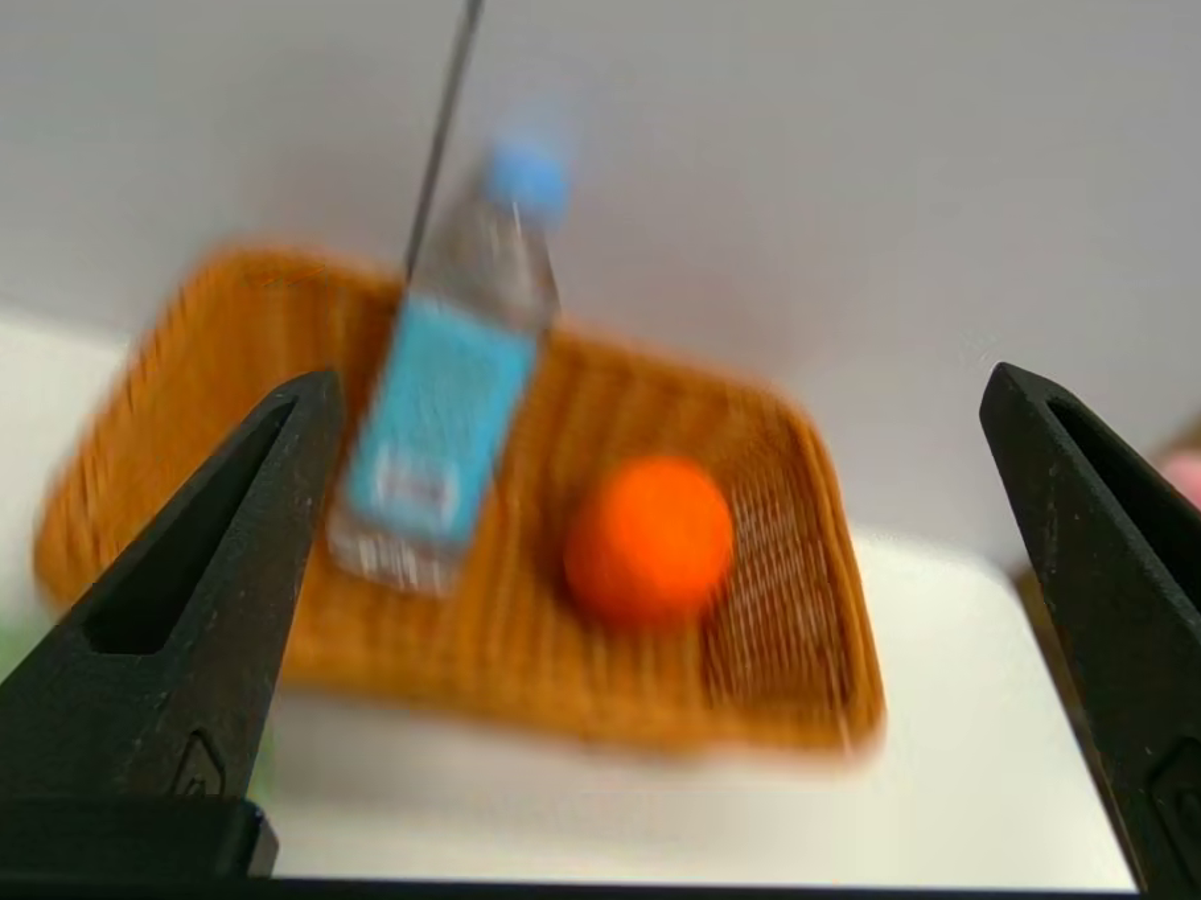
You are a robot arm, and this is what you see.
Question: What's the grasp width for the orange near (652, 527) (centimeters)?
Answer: 7.2 cm

